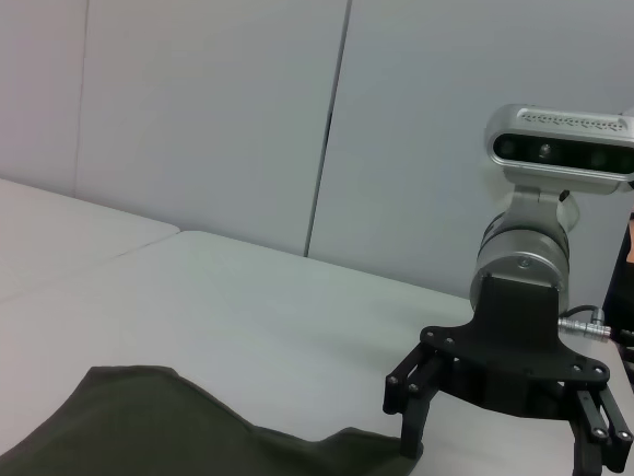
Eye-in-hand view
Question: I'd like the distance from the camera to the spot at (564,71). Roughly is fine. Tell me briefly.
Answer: That's 796 millimetres.

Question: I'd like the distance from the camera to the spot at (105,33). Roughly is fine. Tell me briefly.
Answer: That's 942 millimetres.

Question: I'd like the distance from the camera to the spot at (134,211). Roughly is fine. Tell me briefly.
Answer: That's 996 millimetres.

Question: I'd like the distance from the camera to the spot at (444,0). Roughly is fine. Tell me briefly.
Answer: That's 814 millimetres.

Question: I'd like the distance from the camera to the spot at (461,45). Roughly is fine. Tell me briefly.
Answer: That's 820 millimetres.

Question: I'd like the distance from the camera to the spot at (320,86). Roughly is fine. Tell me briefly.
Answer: That's 877 millimetres.

